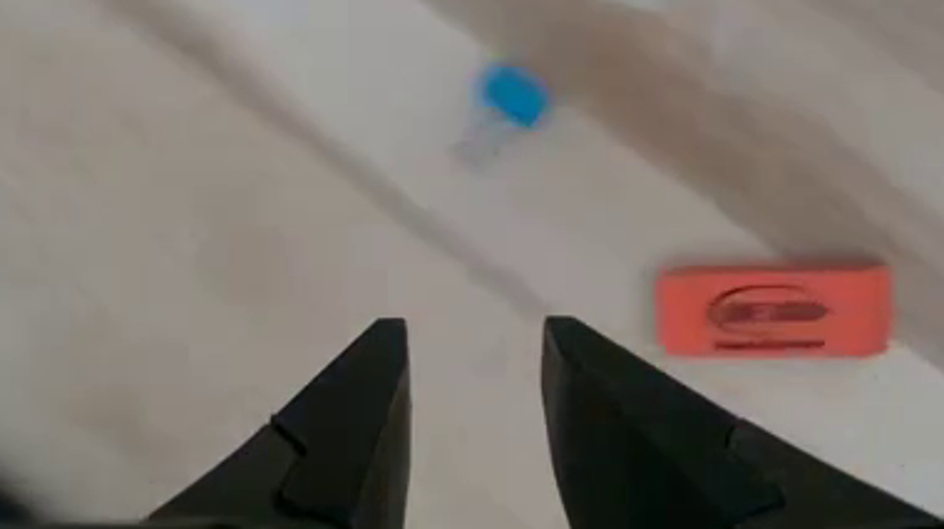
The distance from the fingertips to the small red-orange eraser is 10 centimetres.
